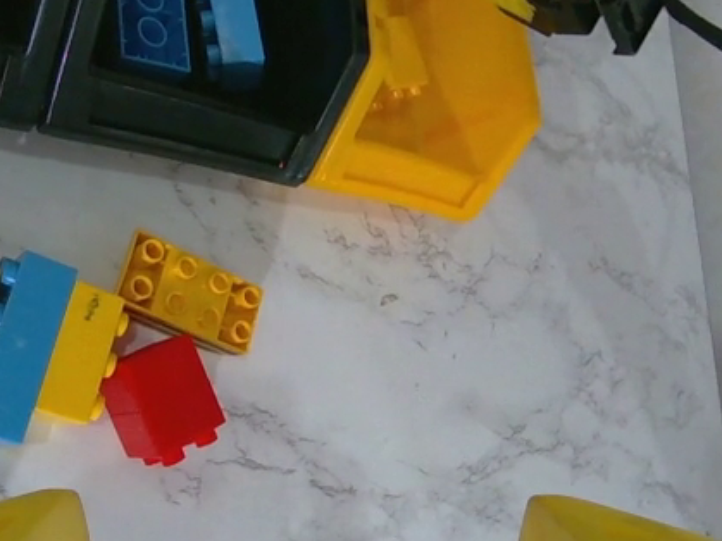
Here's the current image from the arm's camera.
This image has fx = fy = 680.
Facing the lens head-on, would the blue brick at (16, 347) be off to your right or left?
right
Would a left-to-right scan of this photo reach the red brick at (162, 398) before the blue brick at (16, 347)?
no
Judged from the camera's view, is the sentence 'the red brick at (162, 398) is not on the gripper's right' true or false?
true
